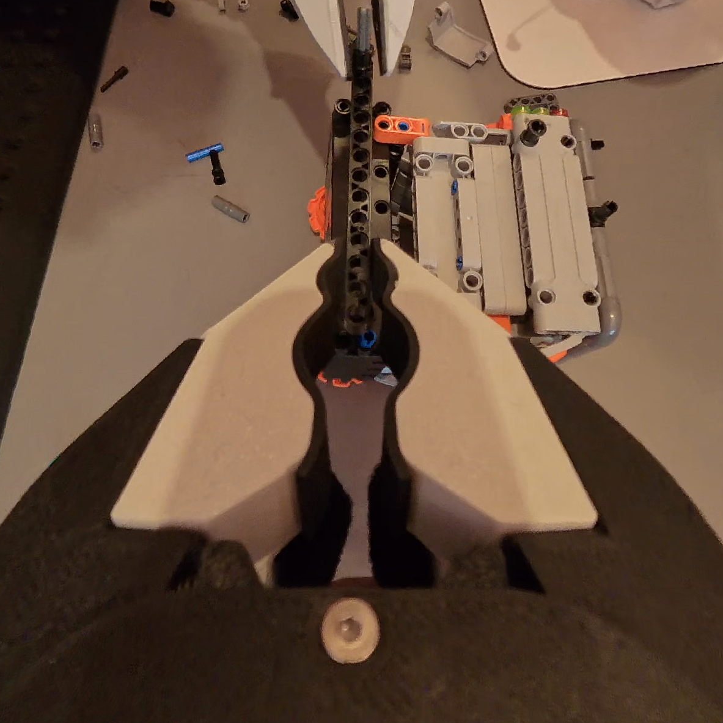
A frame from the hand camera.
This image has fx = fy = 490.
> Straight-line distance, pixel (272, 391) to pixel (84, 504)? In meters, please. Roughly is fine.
Close to 0.03 m.
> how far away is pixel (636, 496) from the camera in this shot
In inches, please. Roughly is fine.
About 3 in.
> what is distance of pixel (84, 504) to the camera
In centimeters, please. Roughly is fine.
The camera is 7 cm from pixel (84, 504).
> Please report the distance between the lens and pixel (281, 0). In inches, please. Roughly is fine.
It's roughly 13 in from the lens.
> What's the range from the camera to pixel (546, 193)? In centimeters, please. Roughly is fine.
Roughly 18 cm.
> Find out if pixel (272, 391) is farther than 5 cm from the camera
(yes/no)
yes
